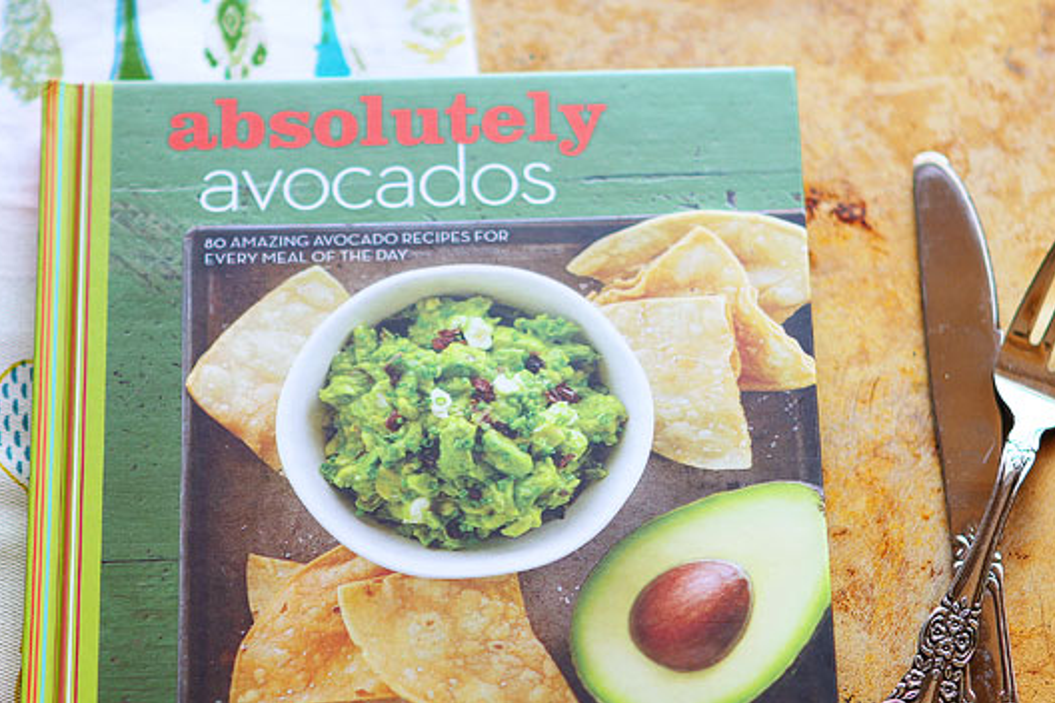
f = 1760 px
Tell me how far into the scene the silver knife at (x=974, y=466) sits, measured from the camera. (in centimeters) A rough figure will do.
Approximately 49 cm.
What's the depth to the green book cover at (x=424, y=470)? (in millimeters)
I'd estimate 458 mm.
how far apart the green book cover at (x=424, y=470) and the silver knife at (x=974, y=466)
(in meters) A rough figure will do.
About 0.16 m.
